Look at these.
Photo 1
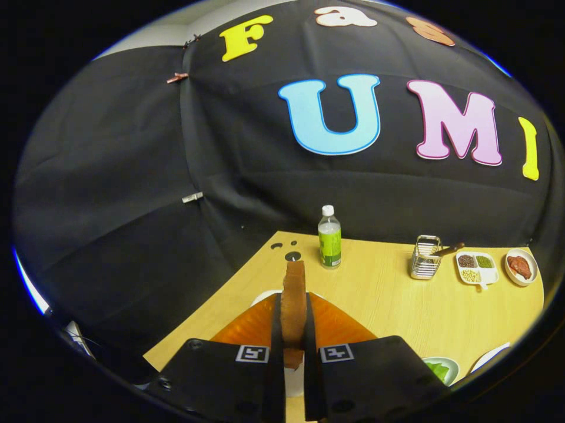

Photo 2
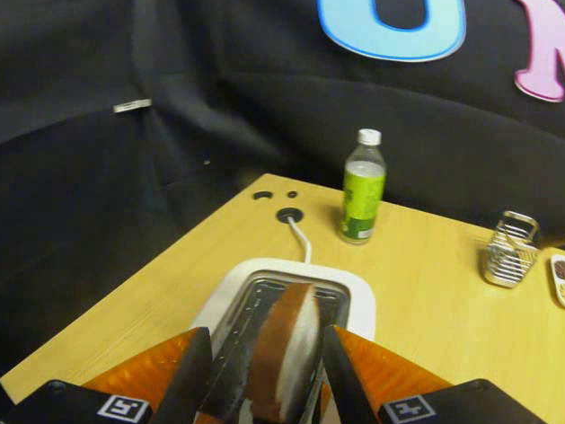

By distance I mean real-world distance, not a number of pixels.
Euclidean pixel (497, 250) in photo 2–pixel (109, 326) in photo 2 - 0.602 m
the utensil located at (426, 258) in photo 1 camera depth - 0.371 m
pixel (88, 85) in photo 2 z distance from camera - 0.505 m
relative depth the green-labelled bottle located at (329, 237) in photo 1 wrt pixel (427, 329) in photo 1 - 0.244 m
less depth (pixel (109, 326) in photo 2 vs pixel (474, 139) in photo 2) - Pixel (109, 326) in photo 2
